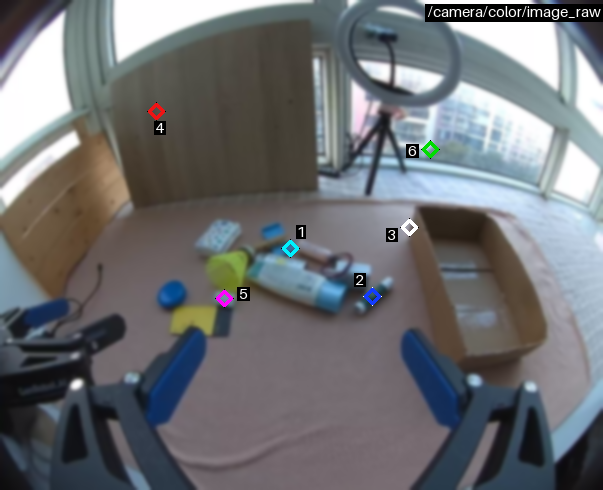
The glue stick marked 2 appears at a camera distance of 293 mm.
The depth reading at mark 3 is 406 mm.
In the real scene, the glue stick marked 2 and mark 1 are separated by 157 mm, point to point.
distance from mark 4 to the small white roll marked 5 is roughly 497 mm
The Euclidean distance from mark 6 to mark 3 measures 372 mm.
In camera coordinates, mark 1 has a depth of 379 mm.
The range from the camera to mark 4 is 395 mm.
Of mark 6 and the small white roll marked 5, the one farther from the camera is mark 6.
